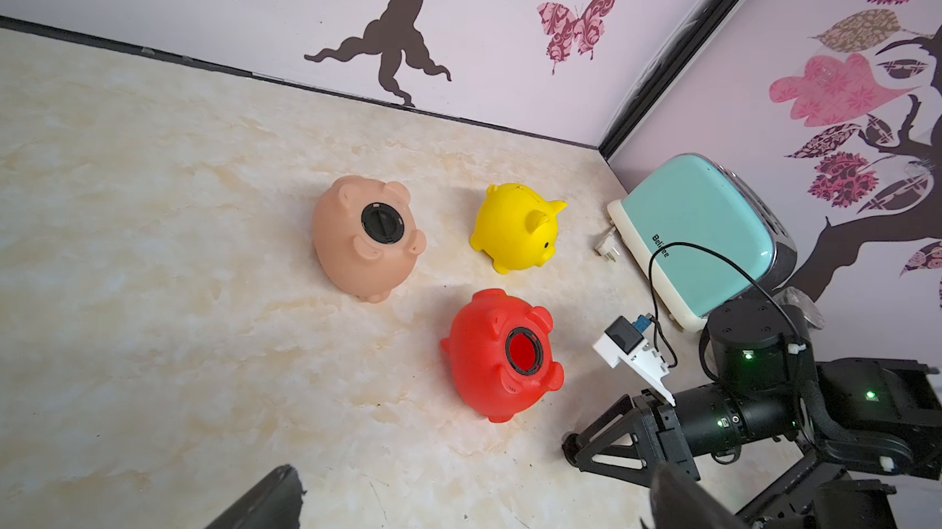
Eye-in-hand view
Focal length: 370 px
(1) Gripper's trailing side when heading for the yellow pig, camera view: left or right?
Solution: left
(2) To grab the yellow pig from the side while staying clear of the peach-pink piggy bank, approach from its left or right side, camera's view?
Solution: right
